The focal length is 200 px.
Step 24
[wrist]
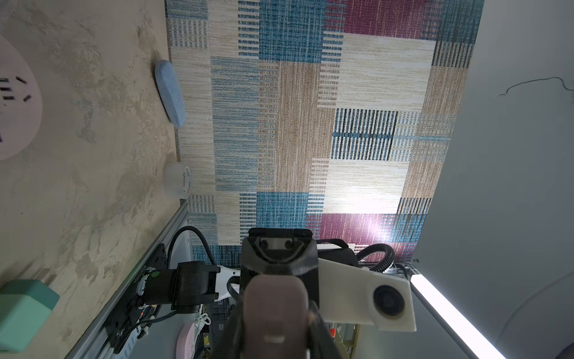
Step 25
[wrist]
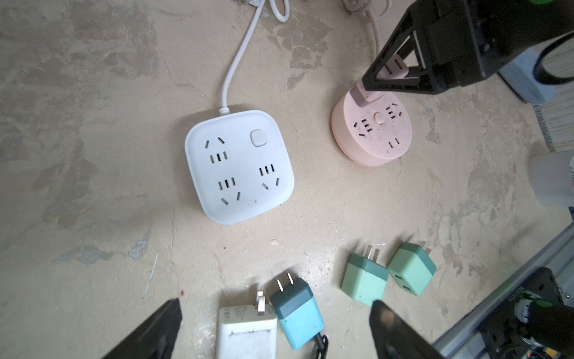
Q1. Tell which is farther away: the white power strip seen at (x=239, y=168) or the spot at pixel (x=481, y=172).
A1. the spot at pixel (x=481, y=172)

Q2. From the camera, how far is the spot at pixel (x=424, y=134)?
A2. 0.319 m

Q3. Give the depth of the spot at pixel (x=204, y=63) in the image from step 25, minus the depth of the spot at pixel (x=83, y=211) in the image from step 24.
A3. -0.045 m

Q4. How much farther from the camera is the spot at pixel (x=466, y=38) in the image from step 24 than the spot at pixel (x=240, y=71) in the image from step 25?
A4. 0.384 m

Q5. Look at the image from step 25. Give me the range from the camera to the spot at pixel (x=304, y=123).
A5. 0.258 m

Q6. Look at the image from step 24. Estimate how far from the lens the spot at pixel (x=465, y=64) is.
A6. 0.646 m

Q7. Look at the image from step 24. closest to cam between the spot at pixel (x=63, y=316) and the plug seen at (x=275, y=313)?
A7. the plug seen at (x=275, y=313)

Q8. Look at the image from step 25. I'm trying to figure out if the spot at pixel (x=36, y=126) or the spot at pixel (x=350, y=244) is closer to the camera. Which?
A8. the spot at pixel (x=36, y=126)

